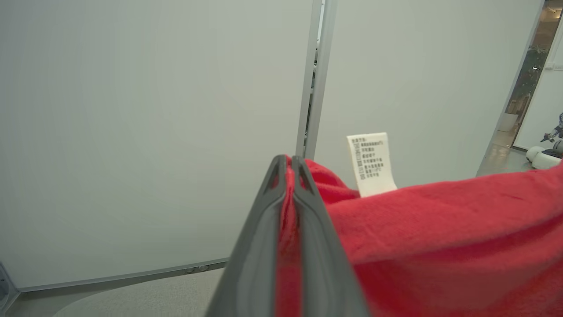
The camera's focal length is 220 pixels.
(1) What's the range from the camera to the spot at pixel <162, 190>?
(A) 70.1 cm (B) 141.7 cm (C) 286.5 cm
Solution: A
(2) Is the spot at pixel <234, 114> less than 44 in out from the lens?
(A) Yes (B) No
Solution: A
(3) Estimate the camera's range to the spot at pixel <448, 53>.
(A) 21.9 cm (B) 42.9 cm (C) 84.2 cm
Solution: C
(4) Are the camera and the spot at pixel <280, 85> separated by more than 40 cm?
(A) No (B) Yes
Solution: B
